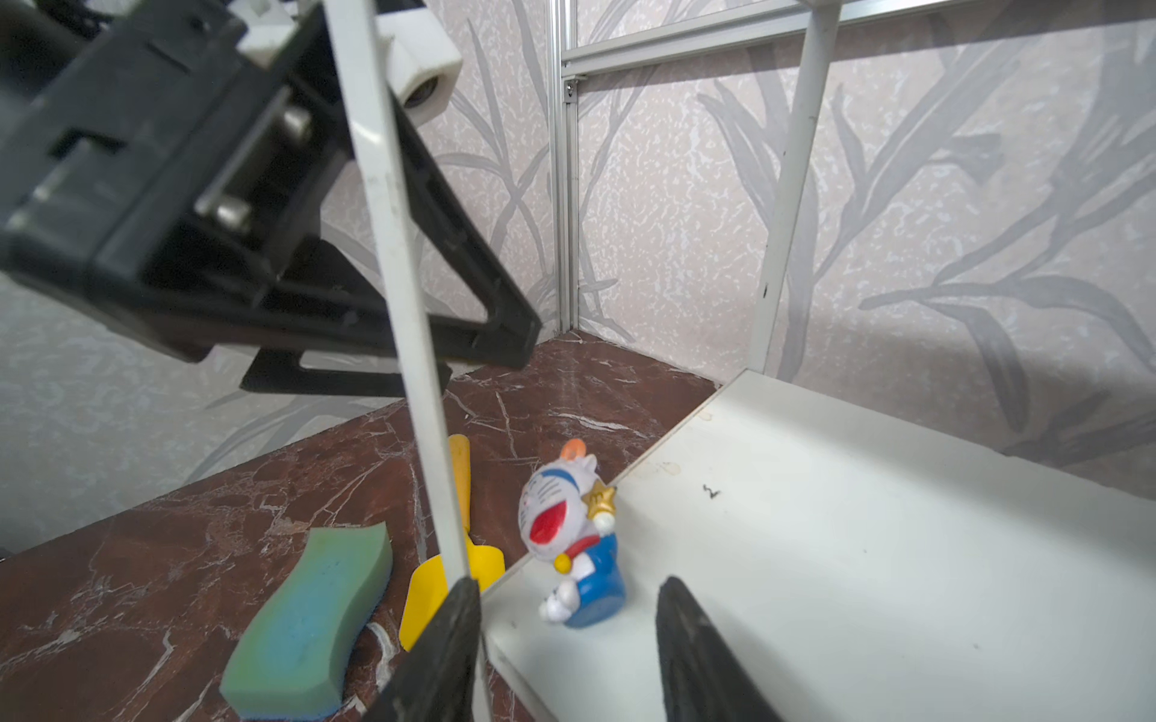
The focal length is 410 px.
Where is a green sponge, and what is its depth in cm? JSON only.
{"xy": [283, 680], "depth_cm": 22.9}
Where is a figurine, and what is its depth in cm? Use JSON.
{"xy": [568, 500], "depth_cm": 11.6}
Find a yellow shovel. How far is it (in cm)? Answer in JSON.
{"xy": [487, 560], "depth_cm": 31.7}
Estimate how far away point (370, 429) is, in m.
0.492
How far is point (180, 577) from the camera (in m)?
0.324
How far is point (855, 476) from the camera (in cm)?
16.3
